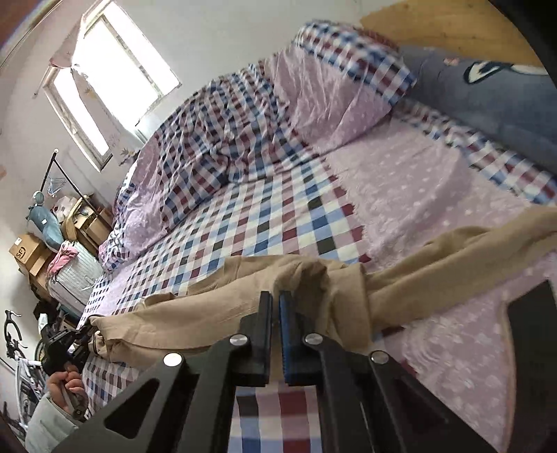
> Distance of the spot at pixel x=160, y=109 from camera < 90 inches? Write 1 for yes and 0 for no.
1
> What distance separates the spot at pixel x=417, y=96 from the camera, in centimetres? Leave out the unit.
42.3
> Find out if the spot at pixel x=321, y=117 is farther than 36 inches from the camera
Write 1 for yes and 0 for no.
0
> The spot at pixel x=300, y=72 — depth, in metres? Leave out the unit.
0.519
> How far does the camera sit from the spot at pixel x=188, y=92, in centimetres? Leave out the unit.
93.9
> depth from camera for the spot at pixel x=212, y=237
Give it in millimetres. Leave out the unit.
443
